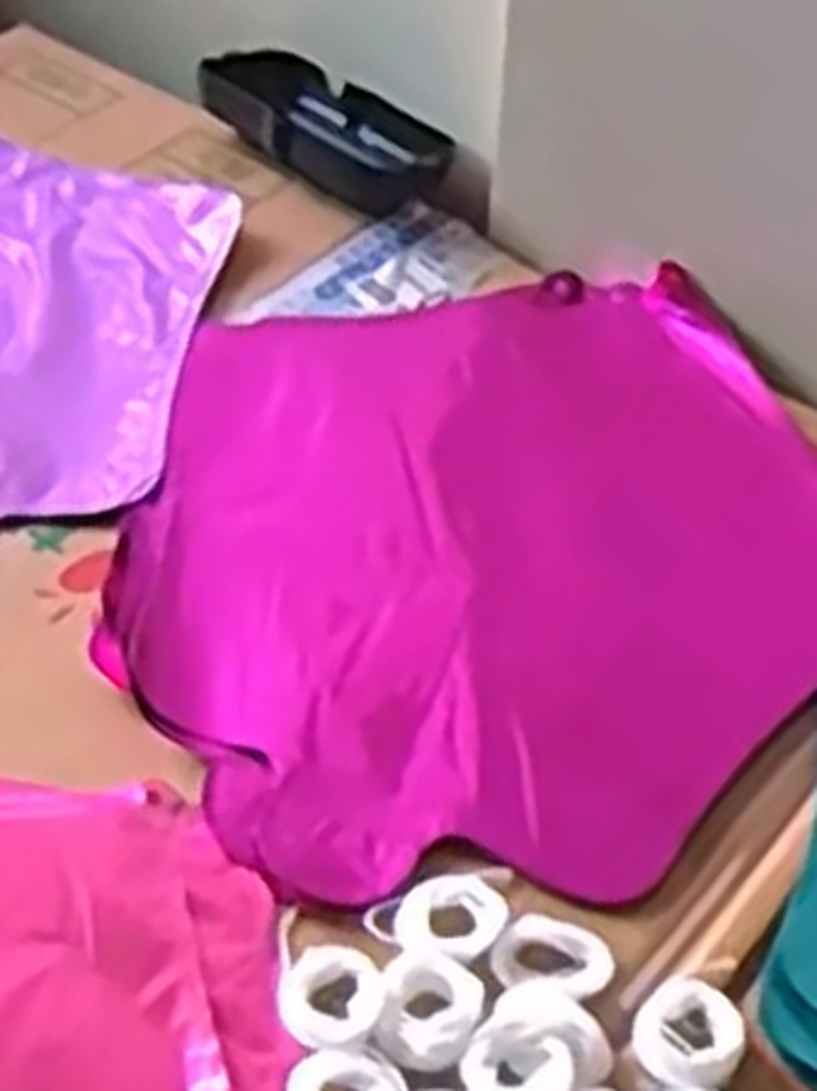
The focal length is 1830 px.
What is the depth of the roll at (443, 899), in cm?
47.5
